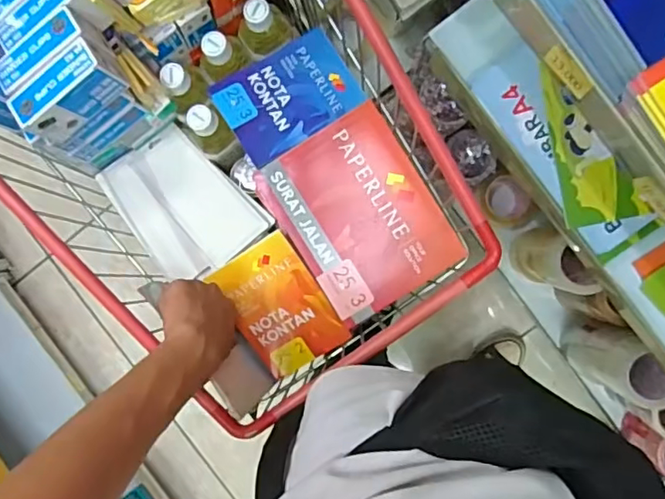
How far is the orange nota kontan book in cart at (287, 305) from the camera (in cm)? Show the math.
Edge pixels: (245, 249), (321, 357)
Physical size ≈ 15.4 cm
Apparent size = √((321 - 245)² + (357 - 249)²) = 132 px
Focal length ≈ 570 px
Distance from the camera = focal length · physical size / apparent size = 570 · 15.4 / 132 = 66.5 cm
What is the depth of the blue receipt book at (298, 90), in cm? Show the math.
Edge pixels: (231, 129), (341, 58)
Physical size ≈ 15.4 cm
Apparent size = √((341 - 231)² + (129 - 58)²) = 131 px
Distance from the camera = focal length · physical size / apparent size = 570 · 15.4 / 131 = 67.0 cm
